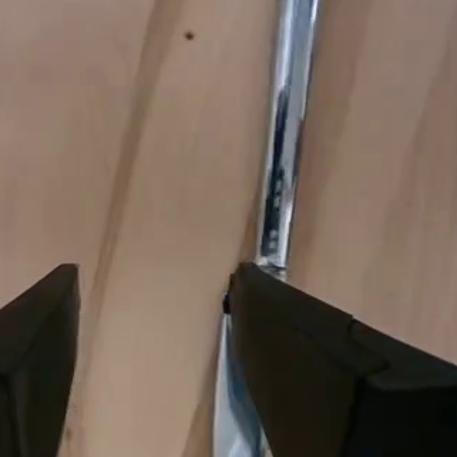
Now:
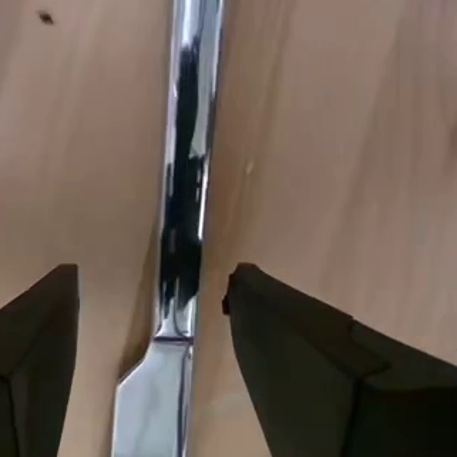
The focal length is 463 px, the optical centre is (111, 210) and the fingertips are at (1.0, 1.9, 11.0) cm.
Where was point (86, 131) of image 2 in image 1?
[211, 127]
